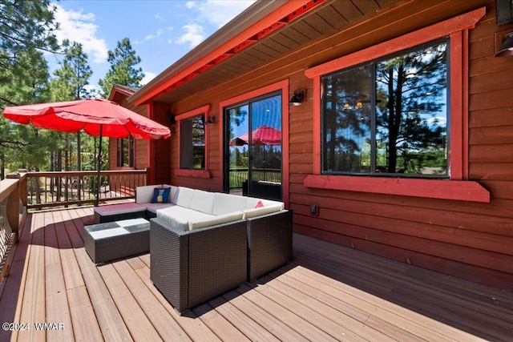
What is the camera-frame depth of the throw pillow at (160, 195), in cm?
439.5
